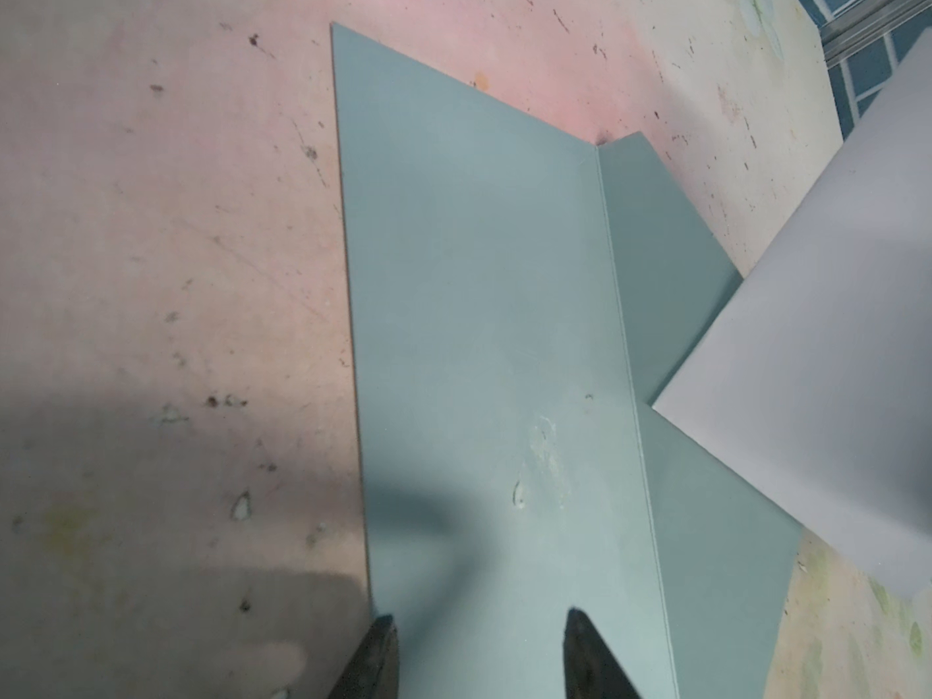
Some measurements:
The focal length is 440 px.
1. Which direction and how far sideways to align the fingertips with the letter seen at (876, 354)? A rough figure will do.
right 12 cm
2. Lining up with the envelope seen at (479, 354) — what's the left/right and up/down move for the gripper? A rough figure will do.
right 0 cm, then up 3 cm
3. Along the approach direction, how far is the envelope seen at (479, 354) past the fingertips? A rough figure will do.
6 cm
4. Up or down, and how much, to bring the fingers in line with the letter seen at (876, 354) in the wrist camera picture? A rough figure will do.
up 3 cm
5. how far forward must the claw go to be level with the letter seen at (876, 354)
A rough figure will do.
6 cm
